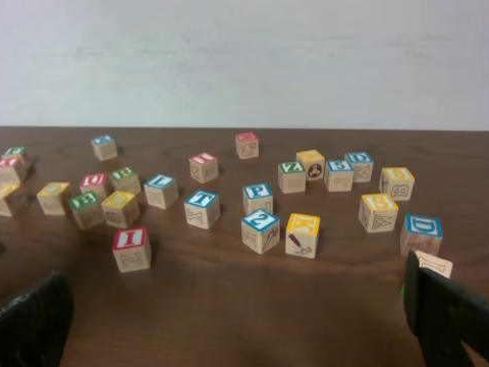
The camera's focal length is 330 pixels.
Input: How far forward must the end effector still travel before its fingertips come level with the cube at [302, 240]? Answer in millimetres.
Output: 200
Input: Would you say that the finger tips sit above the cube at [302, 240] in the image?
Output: no
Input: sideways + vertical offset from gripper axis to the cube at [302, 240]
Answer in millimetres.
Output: 63 to the right, 115 down
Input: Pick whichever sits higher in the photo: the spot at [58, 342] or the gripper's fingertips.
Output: the gripper's fingertips
